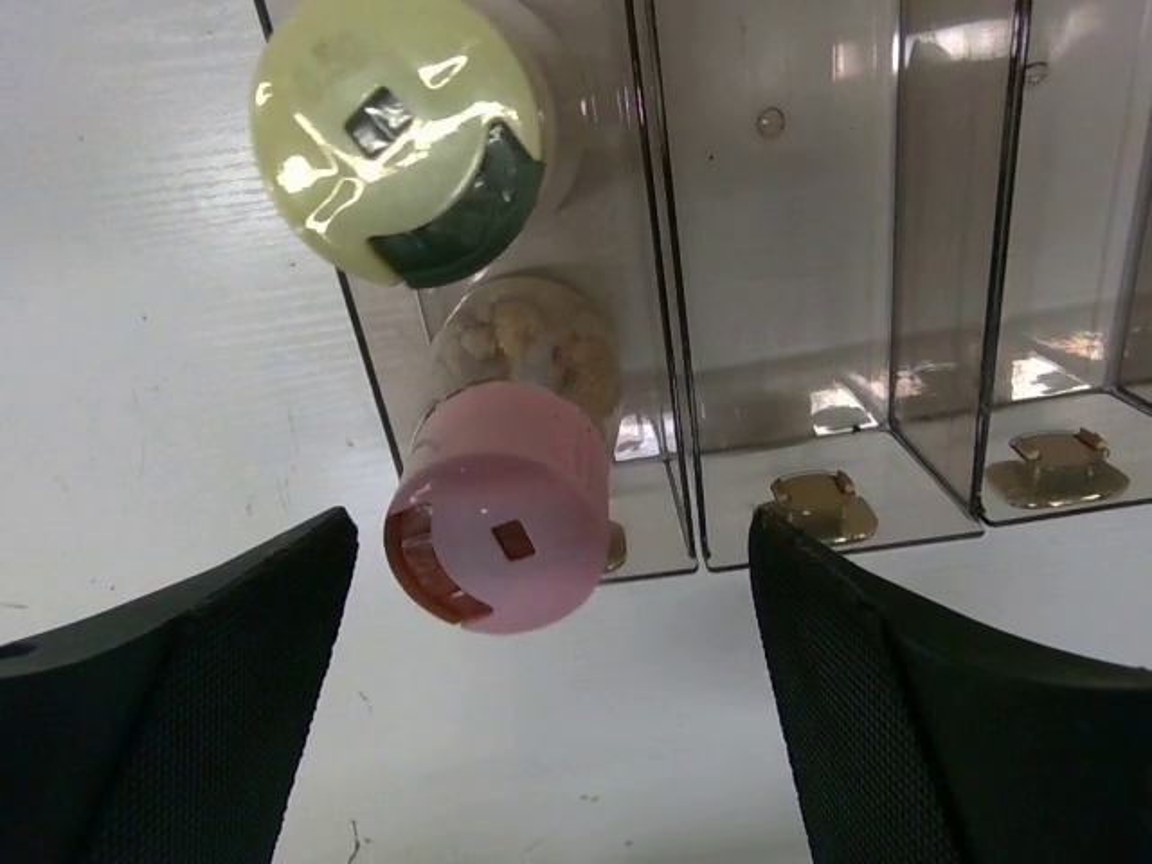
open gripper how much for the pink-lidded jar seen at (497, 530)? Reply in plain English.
Around 4.2 centimeters, I'd say.
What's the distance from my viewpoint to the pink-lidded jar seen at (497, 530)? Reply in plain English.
Roughly 14.3 centimeters.
